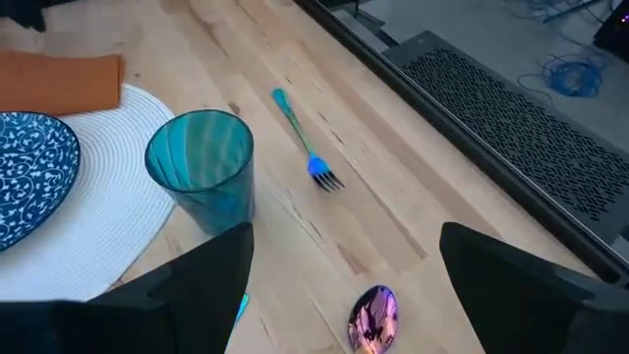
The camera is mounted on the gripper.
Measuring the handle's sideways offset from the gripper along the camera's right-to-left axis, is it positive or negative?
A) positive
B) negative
A
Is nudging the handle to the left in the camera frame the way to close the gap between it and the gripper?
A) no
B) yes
A
